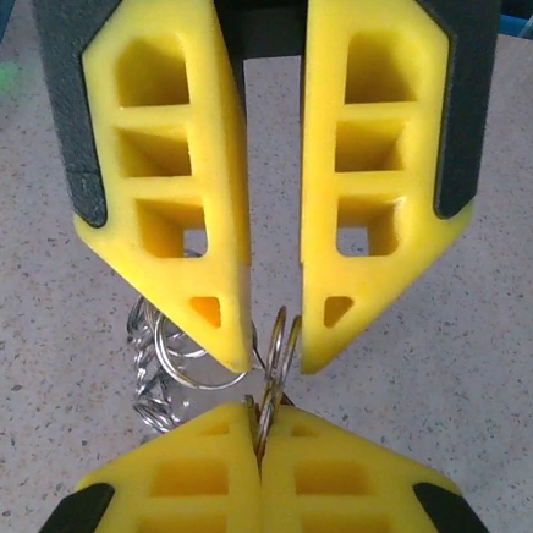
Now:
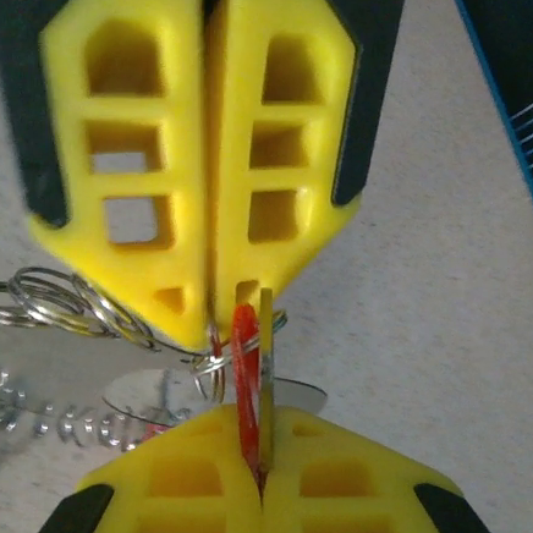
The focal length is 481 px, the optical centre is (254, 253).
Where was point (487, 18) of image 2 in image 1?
out of view
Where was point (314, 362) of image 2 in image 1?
[474, 444]
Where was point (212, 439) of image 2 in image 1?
on the gripper
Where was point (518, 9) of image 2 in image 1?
out of view
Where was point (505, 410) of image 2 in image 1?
out of view
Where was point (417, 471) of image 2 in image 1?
on the gripper
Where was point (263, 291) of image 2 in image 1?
moved
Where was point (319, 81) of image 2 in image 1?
moved
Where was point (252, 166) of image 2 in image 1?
moved
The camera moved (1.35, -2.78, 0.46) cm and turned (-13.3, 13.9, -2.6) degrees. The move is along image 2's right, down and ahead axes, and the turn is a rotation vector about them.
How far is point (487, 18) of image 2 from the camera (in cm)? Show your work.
In image 1: out of view, so can't triangulate
Estimated depth: about 67.6 cm
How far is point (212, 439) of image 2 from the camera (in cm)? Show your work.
In image 1: it moves with the camera, so can't triangulate
Estimated depth: about 7.6 cm
